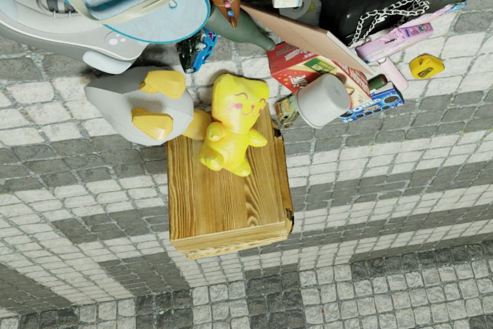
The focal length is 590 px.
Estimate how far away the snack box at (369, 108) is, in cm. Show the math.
Edges: (343, 121), (400, 91)
True size ≈ 14.4 cm
Size in pixels = √((400 - 343)² + (121 - 91)²) = 64 px
Distance = focal length · true size / size in pixels = 590 · 14.4 / 64 = 132.8 cm
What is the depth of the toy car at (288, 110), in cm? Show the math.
Edges: (283, 97), (289, 126)
True size ≈ 6.3 cm
Size in pixels = √((289 - 283)² + (126 - 97)²) = 30 px
Distance = focal length · true size / size in pixels = 590 · 6.3 / 30 = 123.9 cm
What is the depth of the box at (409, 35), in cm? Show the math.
Edges: (359, 56), (466, 3)
True size ≈ 20.3 cm
Size in pixels = √((466 - 359)² + (56 - 3)²) = 119 px
Distance = focal length · true size / size in pixels = 590 · 20.3 / 119 = 100.6 cm
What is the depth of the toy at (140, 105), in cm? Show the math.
Edges: (84, 89), (210, 121)
True size ≈ 23.9 cm
Size in pixels = √((210 - 84)² + (121 - 89)²) = 130 px
Distance = focal length · true size / size in pixels = 590 · 23.9 / 130 = 108.5 cm
